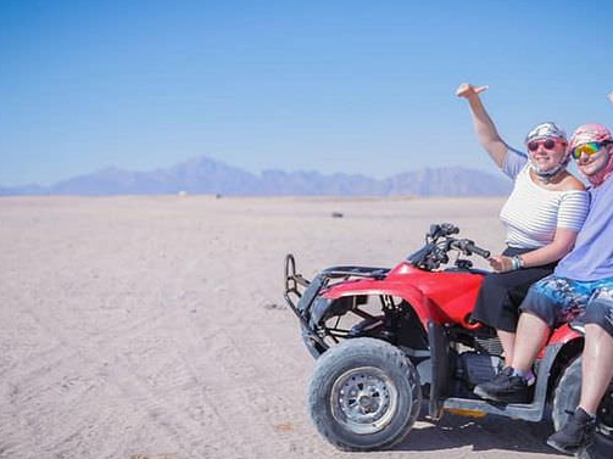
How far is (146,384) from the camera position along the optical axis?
22.7 feet

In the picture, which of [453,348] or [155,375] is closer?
[453,348]

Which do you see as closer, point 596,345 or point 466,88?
point 596,345

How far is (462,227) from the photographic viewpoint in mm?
28508

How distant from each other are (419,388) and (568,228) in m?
1.50

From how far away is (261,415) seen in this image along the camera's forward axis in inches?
234

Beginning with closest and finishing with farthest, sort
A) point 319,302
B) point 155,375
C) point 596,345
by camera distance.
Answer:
point 596,345 < point 319,302 < point 155,375

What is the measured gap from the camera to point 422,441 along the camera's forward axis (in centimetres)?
538

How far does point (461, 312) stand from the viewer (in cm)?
505

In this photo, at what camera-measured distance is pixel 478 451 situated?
204 inches

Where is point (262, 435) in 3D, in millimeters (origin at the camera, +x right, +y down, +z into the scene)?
(-328, 1551, 5499)

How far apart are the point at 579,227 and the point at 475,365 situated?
1229 millimetres

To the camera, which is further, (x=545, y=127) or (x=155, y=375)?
(x=155, y=375)

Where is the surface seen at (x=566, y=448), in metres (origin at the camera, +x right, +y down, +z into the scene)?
(1.63, 1.38, 4.48)

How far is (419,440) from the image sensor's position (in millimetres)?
5402

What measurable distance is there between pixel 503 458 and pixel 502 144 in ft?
7.92

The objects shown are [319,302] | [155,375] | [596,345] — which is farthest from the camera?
[155,375]

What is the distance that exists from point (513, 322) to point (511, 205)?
867 millimetres

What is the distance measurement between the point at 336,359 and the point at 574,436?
5.38 ft

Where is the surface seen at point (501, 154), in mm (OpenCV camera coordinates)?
(1545, -599, 5734)

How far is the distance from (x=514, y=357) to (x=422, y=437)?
1.09 metres

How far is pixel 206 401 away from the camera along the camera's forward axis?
6358mm

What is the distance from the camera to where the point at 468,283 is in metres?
5.03
